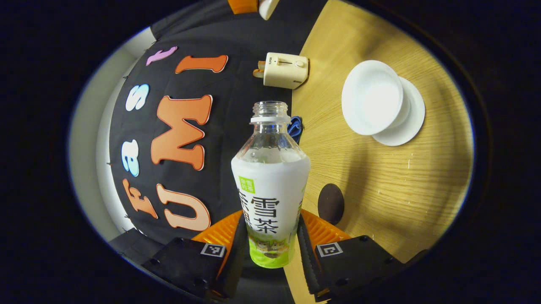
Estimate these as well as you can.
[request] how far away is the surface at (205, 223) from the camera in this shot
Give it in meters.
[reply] About 0.546 m.
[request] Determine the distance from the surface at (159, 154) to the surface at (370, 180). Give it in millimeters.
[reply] About 752 mm.
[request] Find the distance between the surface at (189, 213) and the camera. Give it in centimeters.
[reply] About 53.6 cm.
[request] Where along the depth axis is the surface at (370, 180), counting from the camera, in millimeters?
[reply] About 144 mm.
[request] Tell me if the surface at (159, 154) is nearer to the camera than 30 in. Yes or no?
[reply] Yes.
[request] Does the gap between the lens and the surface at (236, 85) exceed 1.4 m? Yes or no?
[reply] No.
